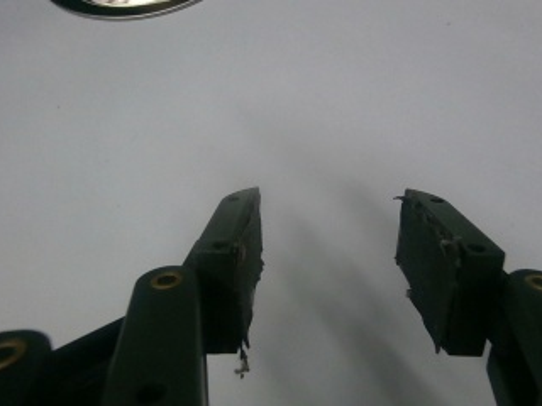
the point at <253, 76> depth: 201 mm.
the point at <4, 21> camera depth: 240 mm.
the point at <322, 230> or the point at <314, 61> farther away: The point at <314, 61>.
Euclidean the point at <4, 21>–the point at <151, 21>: 95 mm.
